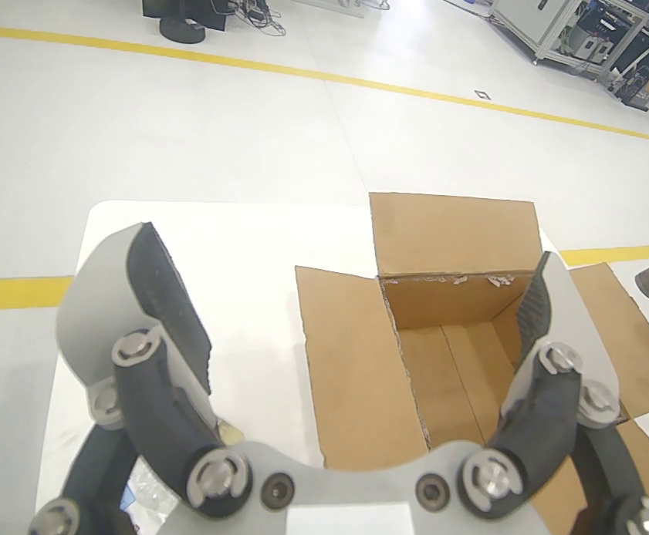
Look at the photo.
**Question:** Is point (612, 89) set back farther from the camera than point (248, 290)?
**Answer:** Yes

**Question:** What's the straight distance from point (380, 118) over to point (479, 297)? Measure in cm.
**Answer:** 187.2

**Question:** What distance separates point (380, 118) from the camera? Measure in cm.
**Answer:** 217.0

